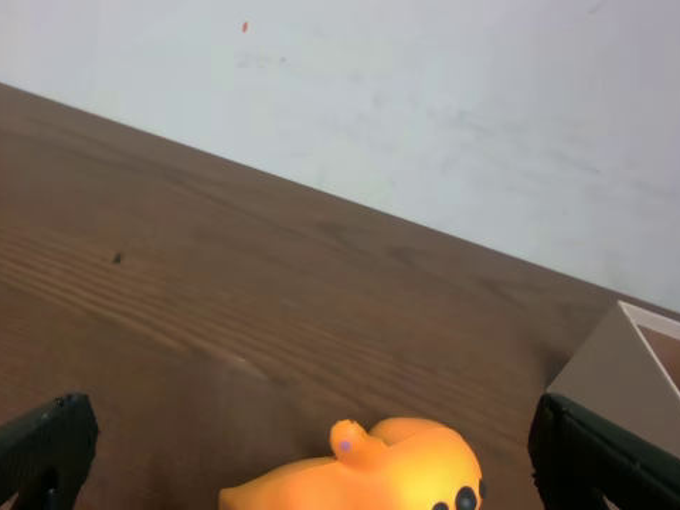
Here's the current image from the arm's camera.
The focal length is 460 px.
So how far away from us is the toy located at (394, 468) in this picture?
It's roughly 8 in from the lens.
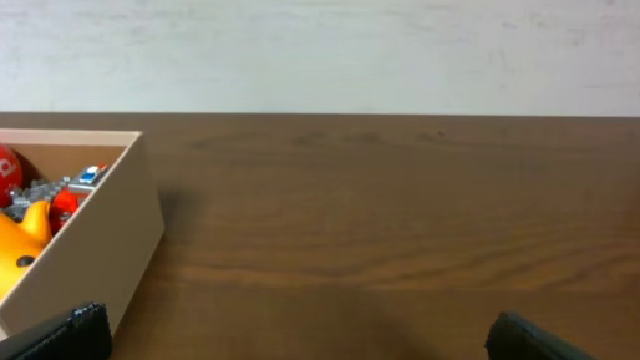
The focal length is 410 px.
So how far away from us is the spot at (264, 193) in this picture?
It's roughly 17 in from the lens.
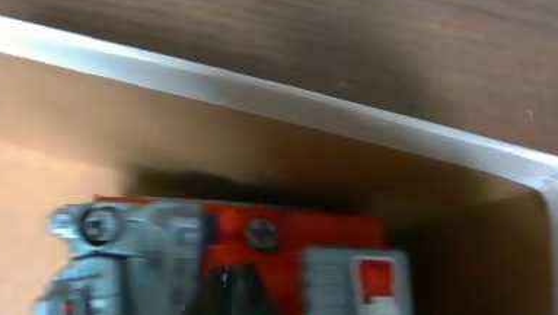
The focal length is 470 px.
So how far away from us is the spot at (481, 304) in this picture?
It's roughly 5 in from the lens.
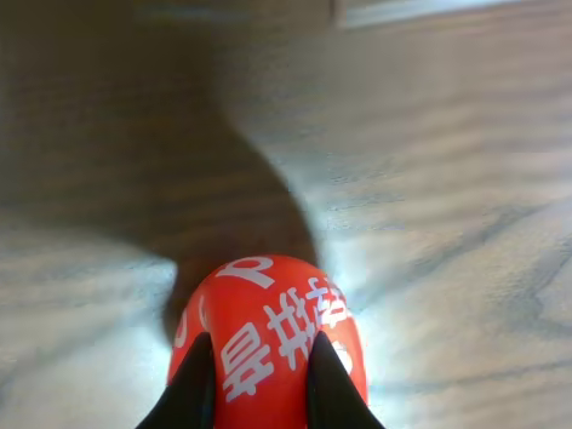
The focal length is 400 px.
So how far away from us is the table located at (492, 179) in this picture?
It's roughly 5 in from the lens.
